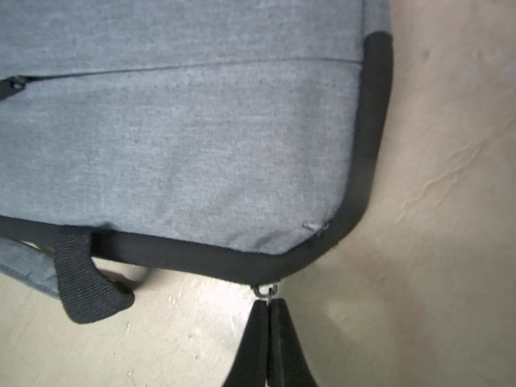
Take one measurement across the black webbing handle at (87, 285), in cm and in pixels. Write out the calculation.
Real size ~ 4.8 cm
Edges: (55, 240), (109, 316)
Size in pixels = sqrt((109 - 55)**2 + (316 - 240)**2) = 93 px
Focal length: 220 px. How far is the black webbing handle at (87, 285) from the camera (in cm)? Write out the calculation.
Depth = focal length * real size / size in pixels = 220 * 4.8 / 93 = 11.4 cm
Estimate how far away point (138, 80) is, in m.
0.101
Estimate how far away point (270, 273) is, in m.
0.100
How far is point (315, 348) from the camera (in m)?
0.100
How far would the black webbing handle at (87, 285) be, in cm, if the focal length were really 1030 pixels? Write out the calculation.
Depth = focal length * real size / size in pixels = 1030 * 4.8 / 93 = 53.2 cm
